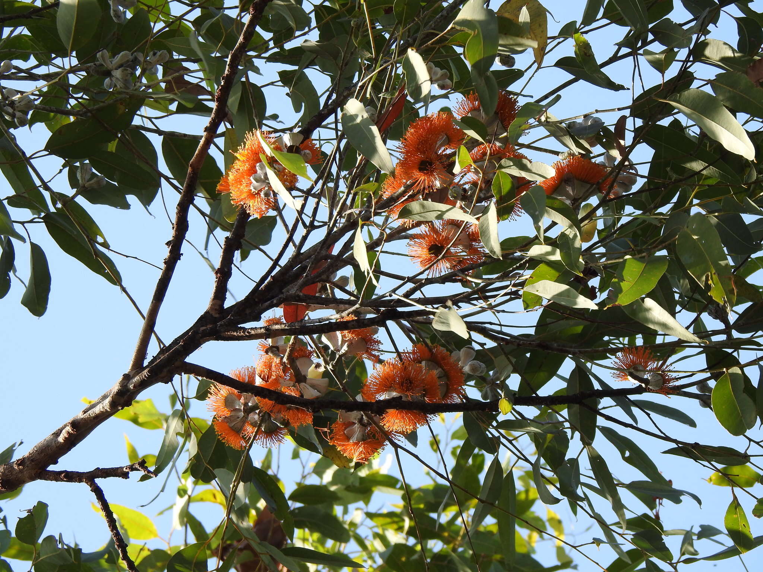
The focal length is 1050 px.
**Question:** how big is the orange flower at (256, 175) lengthwise
I need it in mm. Roughly is fine.
**Answer:** 109

**Question:** distance camera the orange flower at (256, 175)
I need it in mm. Roughly is fine.
**Answer:** 1156

